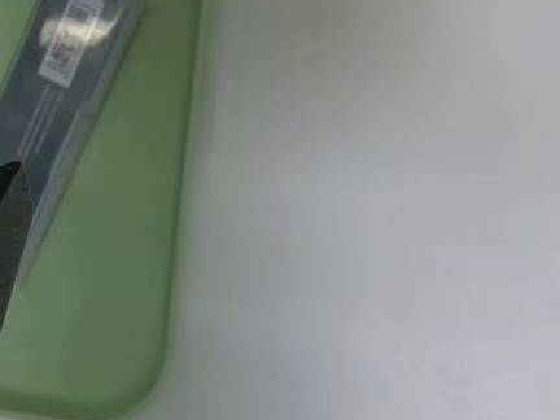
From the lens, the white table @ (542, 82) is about 31 centimeters away.
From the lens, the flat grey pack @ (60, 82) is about 31 centimeters away.
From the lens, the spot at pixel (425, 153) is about 32 centimeters away.
